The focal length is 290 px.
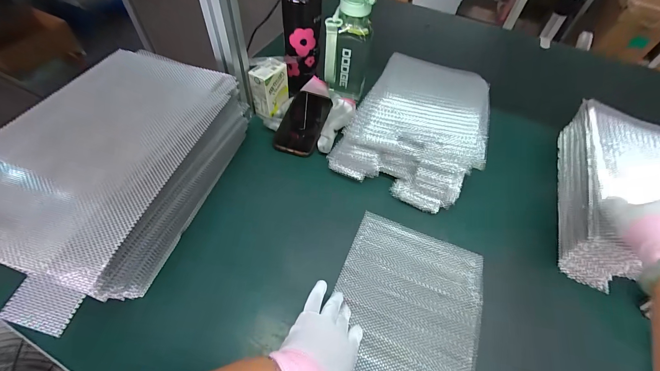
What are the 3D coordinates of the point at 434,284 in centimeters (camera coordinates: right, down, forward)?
(15.5, 14.7, 43.2)

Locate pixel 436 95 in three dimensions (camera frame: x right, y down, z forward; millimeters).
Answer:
(198, -169, 544)

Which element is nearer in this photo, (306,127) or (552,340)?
(552,340)

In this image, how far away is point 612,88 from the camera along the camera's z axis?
0.877 metres

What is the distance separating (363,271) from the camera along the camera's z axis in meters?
0.442

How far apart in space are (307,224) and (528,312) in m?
0.376

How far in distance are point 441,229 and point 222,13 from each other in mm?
518

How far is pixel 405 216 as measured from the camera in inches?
22.18

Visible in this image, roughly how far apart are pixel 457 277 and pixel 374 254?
0.125 meters

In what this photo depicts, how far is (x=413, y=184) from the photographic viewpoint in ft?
1.605

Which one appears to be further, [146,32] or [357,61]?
[146,32]

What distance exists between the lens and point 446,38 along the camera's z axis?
91.9 centimetres

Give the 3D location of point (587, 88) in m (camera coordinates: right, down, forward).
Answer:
(0.797, -0.302, 0.903)

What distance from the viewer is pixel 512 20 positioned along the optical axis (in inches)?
78.01

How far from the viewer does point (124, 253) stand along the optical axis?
35.9 centimetres

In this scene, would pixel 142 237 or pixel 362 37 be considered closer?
pixel 142 237

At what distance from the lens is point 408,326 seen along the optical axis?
0.403 meters

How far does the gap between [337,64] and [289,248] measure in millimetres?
371

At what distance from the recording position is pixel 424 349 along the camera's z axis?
387 mm

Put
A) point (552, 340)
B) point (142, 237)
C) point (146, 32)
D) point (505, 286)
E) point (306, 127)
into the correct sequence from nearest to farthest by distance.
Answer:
point (142, 237)
point (552, 340)
point (505, 286)
point (306, 127)
point (146, 32)

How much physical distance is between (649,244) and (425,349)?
0.875 ft

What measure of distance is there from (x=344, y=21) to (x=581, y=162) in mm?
486

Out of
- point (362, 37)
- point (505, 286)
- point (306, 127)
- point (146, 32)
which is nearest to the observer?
point (505, 286)
